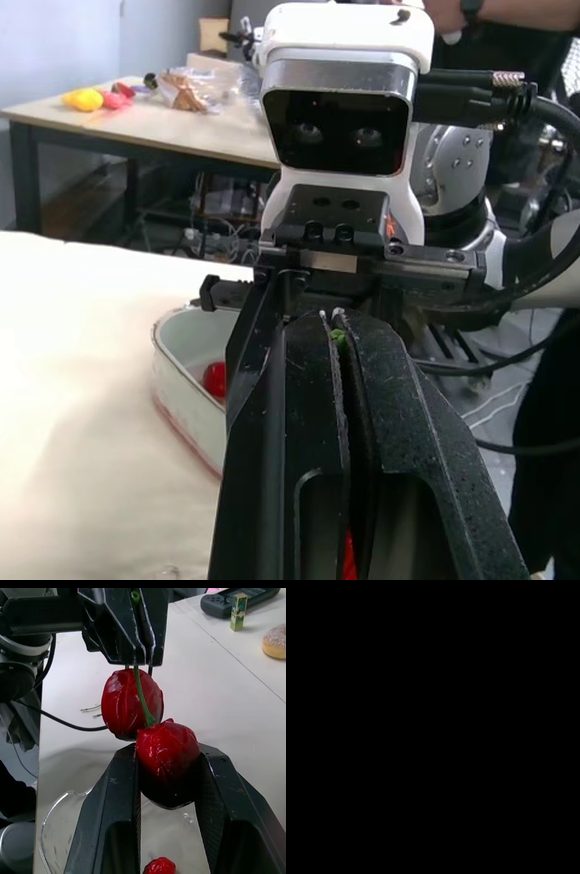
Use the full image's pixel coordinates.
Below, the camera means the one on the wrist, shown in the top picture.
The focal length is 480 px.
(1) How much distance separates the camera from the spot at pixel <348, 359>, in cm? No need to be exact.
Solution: 7 centimetres
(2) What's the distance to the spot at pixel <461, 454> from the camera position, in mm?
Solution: 61 millimetres
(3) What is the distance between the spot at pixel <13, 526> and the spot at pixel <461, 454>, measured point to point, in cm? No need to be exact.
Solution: 32 centimetres
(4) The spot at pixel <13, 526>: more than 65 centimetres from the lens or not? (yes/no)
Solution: no
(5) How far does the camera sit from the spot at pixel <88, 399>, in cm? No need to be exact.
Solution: 38 centimetres
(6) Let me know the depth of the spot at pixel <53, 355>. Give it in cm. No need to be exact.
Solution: 42 centimetres
